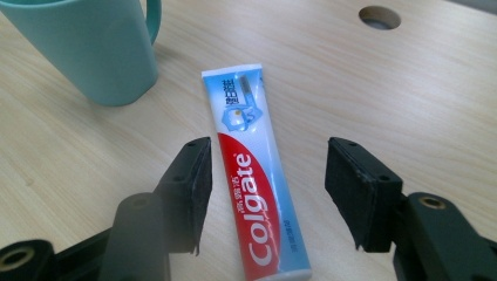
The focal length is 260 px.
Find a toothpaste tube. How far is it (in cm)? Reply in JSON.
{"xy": [274, 259], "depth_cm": 13.2}
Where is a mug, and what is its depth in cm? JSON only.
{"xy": [92, 35], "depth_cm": 16.7}
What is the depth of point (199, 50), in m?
0.272
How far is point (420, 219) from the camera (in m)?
0.060
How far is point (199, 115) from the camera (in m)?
0.226
